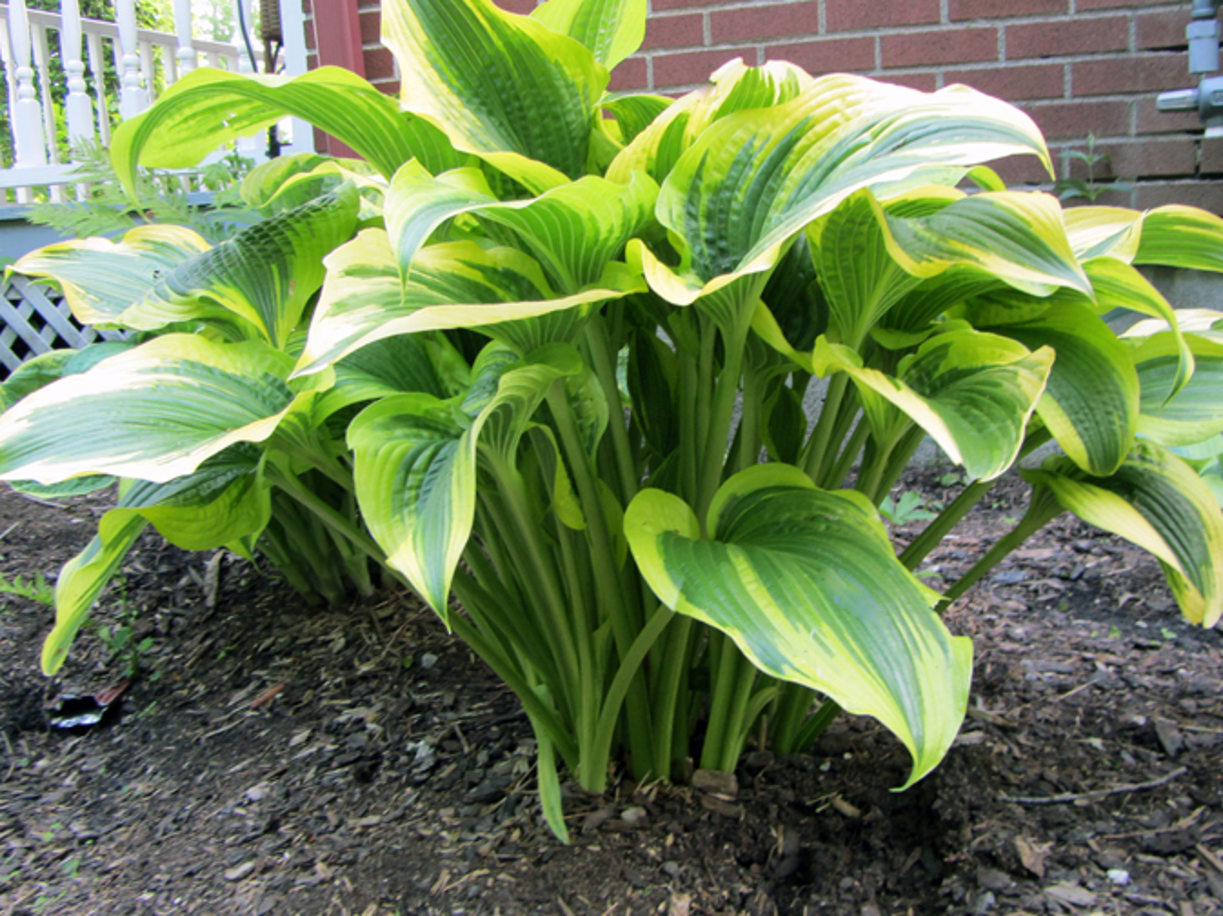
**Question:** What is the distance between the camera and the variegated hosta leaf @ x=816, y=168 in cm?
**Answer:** About 70.4 cm.

